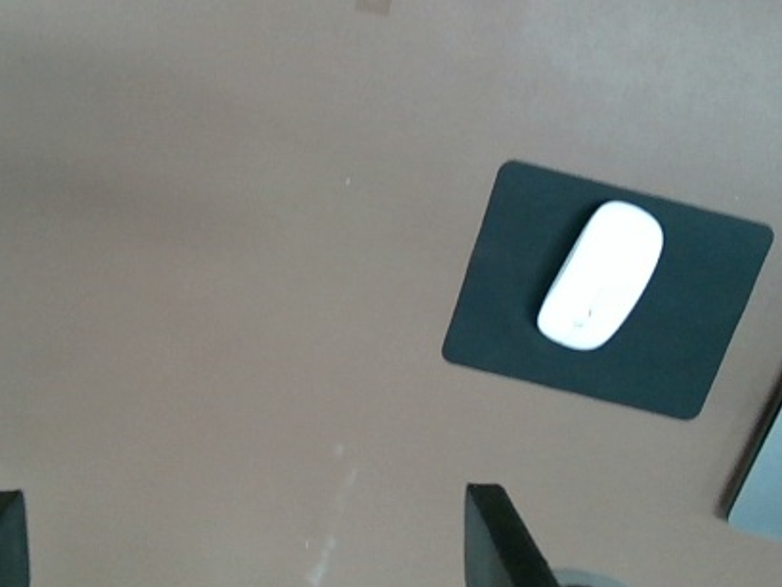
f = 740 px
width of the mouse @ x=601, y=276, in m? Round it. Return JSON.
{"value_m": 0.06}
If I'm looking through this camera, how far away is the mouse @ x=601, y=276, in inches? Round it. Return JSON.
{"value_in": 21}
